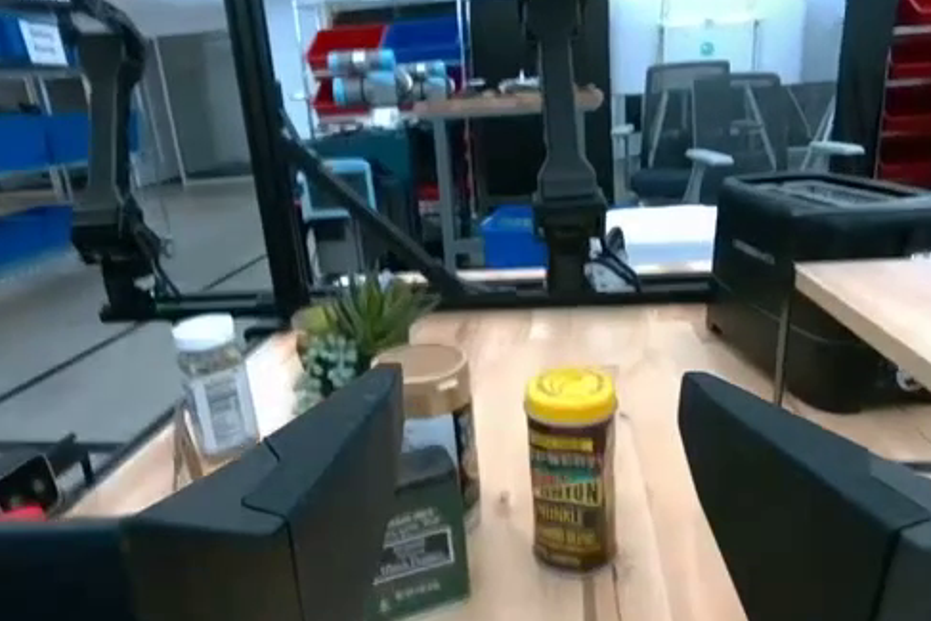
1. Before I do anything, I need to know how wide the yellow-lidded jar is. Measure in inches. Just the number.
1.7
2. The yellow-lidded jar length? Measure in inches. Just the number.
4.4
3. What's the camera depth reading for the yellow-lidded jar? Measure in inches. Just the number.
12.9
